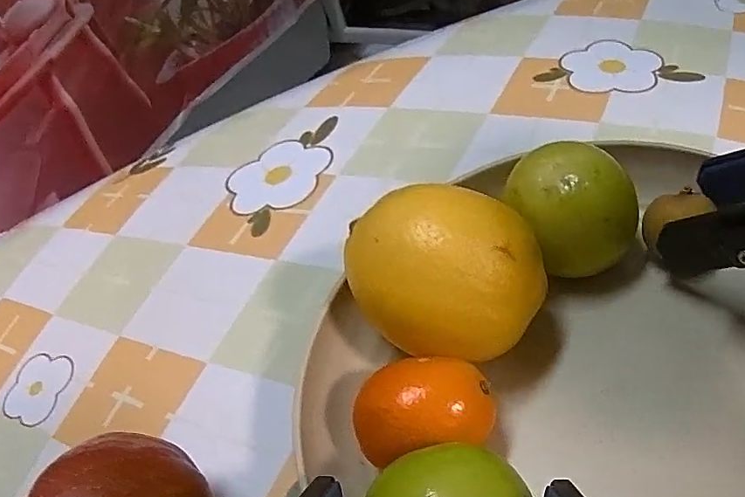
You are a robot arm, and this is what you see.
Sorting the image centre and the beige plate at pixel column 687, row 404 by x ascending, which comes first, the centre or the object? the centre
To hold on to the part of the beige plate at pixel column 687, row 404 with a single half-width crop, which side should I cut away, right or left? left
